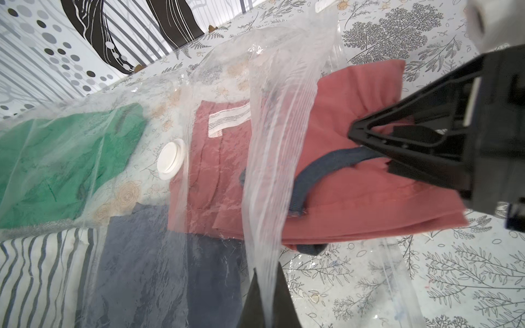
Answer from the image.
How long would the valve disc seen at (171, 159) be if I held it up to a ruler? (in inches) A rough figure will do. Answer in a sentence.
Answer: From one end to the other, the valve disc seen at (171, 159) is roughly 2 in.
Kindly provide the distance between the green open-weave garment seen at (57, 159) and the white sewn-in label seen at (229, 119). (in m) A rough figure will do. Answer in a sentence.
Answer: As the crow flies, the green open-weave garment seen at (57, 159) to the white sewn-in label seen at (229, 119) is 0.28 m.
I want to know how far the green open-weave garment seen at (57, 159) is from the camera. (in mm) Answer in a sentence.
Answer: From the lens, the green open-weave garment seen at (57, 159) is about 284 mm away.
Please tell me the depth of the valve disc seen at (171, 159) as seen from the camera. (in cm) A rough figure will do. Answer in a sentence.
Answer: Looking through the camera, the valve disc seen at (171, 159) is about 24 cm away.
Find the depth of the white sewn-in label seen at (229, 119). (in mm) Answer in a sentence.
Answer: The estimated depth of the white sewn-in label seen at (229, 119) from the camera is 253 mm.
